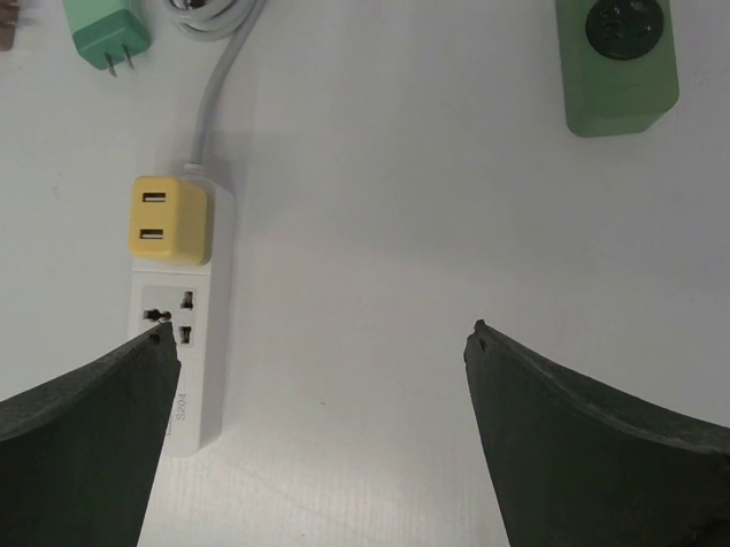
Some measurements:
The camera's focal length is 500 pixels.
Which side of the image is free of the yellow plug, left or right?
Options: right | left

right

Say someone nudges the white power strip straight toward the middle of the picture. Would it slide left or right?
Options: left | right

right

